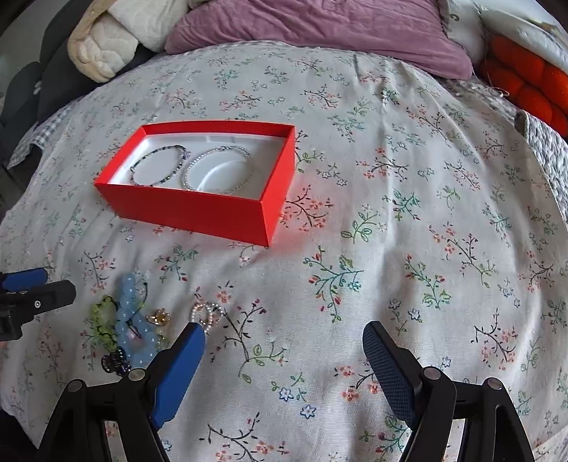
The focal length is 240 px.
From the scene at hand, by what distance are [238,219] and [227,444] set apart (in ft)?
0.518

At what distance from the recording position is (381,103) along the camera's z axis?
293mm

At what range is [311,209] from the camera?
21.3 cm

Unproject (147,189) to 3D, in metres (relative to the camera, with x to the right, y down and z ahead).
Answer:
(-0.107, -0.035, 0.167)

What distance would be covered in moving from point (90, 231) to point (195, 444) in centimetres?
24.2

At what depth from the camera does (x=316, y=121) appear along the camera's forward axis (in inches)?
10.97

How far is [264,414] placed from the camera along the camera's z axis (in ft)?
0.391

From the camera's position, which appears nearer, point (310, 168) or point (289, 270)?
point (289, 270)

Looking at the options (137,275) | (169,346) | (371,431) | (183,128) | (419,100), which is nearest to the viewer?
(371,431)

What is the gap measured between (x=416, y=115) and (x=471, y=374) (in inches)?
12.73

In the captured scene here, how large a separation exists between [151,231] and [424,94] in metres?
0.410

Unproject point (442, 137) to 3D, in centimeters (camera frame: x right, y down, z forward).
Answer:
(21.6, -13.7, 26.6)

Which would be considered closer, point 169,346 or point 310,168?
point 169,346

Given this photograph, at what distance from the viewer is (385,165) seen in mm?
237

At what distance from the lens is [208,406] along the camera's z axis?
122mm

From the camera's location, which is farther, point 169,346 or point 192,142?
point 192,142

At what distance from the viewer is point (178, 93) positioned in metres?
0.333

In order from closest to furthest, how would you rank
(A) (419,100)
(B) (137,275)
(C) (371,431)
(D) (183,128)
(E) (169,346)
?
(C) (371,431), (E) (169,346), (B) (137,275), (D) (183,128), (A) (419,100)

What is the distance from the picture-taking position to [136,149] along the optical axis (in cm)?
22.4

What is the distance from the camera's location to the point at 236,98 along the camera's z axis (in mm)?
313

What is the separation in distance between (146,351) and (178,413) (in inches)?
2.17

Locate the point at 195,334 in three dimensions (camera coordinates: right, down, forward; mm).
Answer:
(-39, 45, 94)

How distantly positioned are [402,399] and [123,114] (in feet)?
1.754
